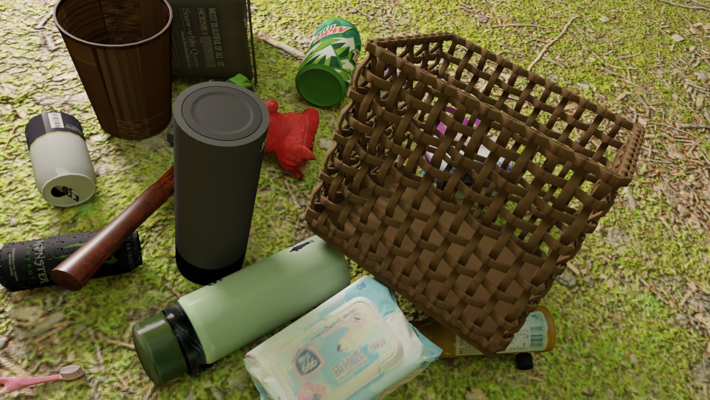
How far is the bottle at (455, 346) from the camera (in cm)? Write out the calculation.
Edge pixels: (422, 334), (553, 319)
True size parallel to the image plane ≈ 15.2 cm
Apparent size = √((553 − 422)² + (334 − 319)²) = 132 px
Focal length ≈ 510 px
Depth = focal length × true size / apparent size = 510 × 15.2 / 132 = 58.7 cm
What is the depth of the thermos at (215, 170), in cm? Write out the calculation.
Edge pixels: (217, 80), (217, 279)
True size parallel to the image plane ≈ 20.9 cm
Apparent size = 279 − 80 = 199 px
Depth = focal length × true size / apparent size = 510 × 20.9 / 199 = 53.6 cm
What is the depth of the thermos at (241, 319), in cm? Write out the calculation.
Edge pixels: (140, 364), (340, 253)
True size parallel to the image plane ≈ 24.8 cm
Apparent size = √((340 − 140)² + (364 − 253)²) = 229 px
Depth = focal length × true size / apparent size = 510 × 24.8 / 229 = 55.2 cm
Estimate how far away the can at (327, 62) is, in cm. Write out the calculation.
Edge pixels: (344, 19), (314, 104)
True size parallel to the image plane ≈ 14.7 cm
Apparent size = √((344 − 314)² + (104 − 19)²) = 90 px
Depth = focal length × true size / apparent size = 510 × 14.7 / 90 = 83.3 cm
